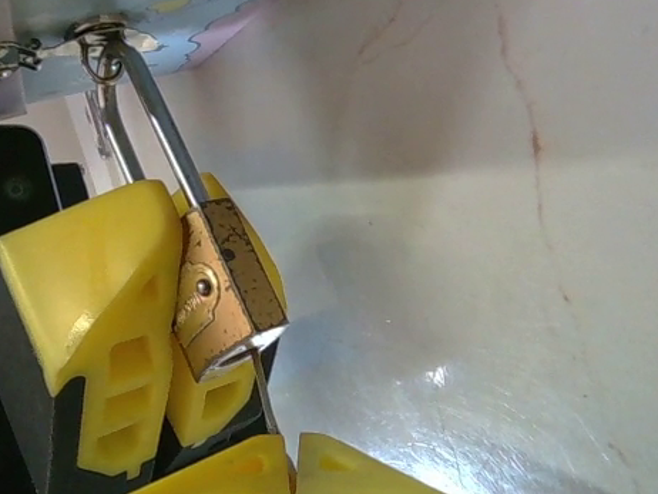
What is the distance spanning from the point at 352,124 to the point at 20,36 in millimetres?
68

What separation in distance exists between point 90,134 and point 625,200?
571mm

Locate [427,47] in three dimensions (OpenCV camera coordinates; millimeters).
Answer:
(16, -33, 95)

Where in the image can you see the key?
[259, 385]

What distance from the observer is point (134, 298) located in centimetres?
9.7

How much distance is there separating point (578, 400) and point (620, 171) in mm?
38

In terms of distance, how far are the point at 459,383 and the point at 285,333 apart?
0.332ft

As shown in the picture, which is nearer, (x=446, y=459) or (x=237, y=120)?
(x=446, y=459)

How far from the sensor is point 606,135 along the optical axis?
73mm

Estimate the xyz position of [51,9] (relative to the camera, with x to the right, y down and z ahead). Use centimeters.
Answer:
(-4.7, -4.1, 9.3)

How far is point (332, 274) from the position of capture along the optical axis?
6.16 inches

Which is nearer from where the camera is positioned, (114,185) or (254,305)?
(254,305)

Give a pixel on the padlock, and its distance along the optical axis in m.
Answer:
(214, 295), 0.097 m

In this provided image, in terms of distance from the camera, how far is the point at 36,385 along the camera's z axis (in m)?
0.097

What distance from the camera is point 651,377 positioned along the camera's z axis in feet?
0.255

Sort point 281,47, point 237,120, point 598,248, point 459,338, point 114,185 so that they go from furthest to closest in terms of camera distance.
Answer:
point 114,185, point 237,120, point 281,47, point 459,338, point 598,248

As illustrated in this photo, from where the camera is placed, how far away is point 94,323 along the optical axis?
0.093 metres

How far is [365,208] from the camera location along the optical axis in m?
0.129

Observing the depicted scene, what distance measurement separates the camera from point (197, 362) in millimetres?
105
